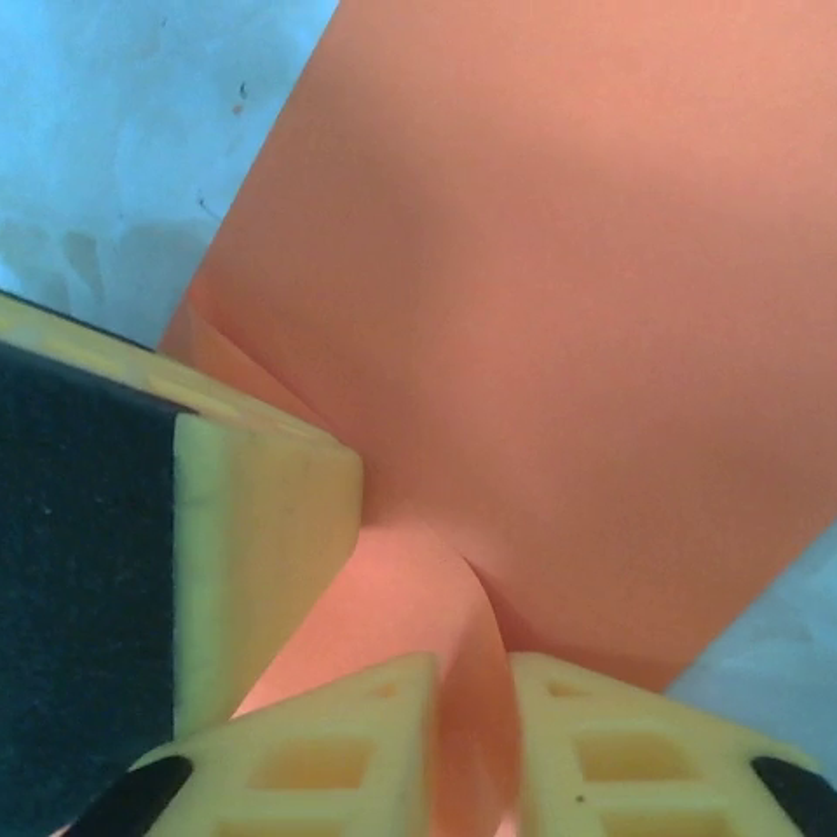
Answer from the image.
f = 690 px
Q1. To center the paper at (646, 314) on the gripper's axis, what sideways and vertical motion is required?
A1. 0.8 inches right, 1.9 inches up

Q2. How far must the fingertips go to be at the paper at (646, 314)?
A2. 2.1 inches

